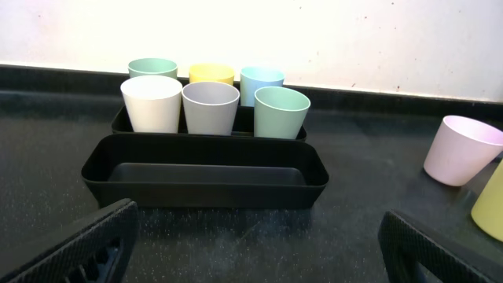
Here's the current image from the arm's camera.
Suppose the pink cup located at x=467, y=145 and the yellow cup located at x=203, y=71 trade spots. Would the pink cup located at x=467, y=145 then be the one farther right in the image? -> no
On a slide of this picture viewed from its printed side, which way from the pink cup located at x=467, y=145 is the yellow cup located at x=203, y=71, right or left? -> left
If this image were projected onto a see-through screen, is the tray located at x=163, y=170 on the left or right for viewers behind the screen? -> right
Suppose two grippers wait at opposite side edges of the image. Which one, left or right, has the shorter reach to the tray located at x=163, y=170? -> left
